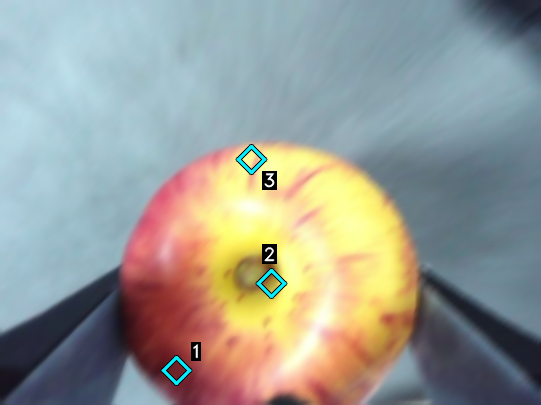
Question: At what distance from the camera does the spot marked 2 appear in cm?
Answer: 10.1 cm

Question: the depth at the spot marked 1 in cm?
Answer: 9.6 cm

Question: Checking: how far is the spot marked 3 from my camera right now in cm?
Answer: 10.6 cm

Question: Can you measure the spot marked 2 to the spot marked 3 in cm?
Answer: 2.7 cm

